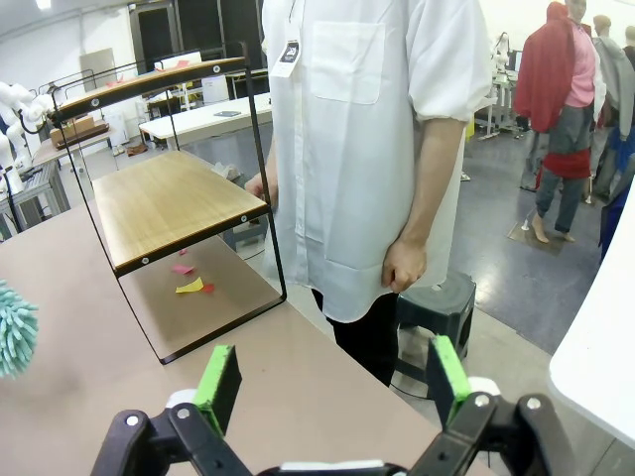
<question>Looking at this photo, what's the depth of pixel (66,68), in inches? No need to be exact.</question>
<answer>164 inches.</answer>
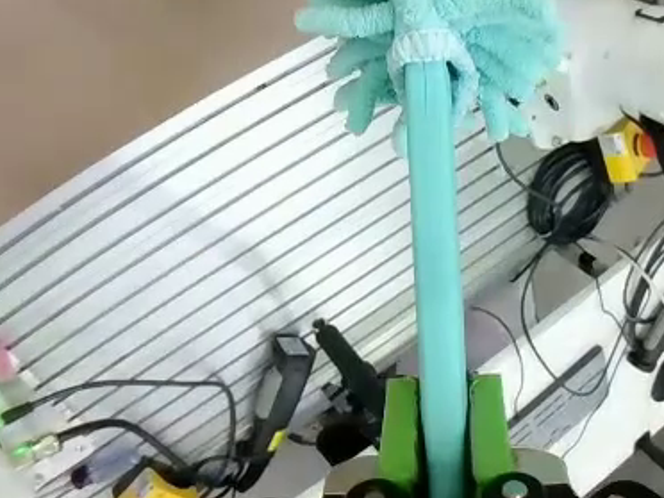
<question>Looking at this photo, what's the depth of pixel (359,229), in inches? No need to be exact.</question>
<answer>29 inches.</answer>
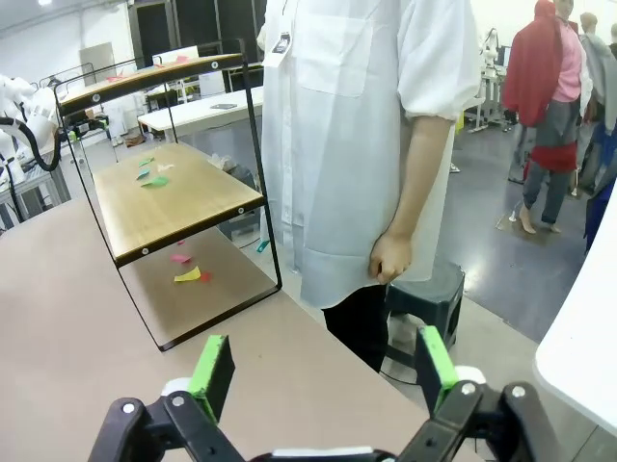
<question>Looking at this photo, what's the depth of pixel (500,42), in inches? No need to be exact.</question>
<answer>135 inches.</answer>
